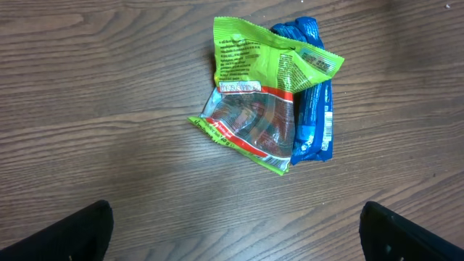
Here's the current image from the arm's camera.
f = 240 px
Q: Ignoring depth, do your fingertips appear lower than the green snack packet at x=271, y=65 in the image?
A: Yes.
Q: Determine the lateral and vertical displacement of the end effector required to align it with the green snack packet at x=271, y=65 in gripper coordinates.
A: It's 4.0 cm to the right and 2.6 cm up in the gripper's frame.
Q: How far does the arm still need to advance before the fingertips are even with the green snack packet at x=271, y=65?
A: The green snack packet at x=271, y=65 is 18.1 cm ahead.
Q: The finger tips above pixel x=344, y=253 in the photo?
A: Yes.
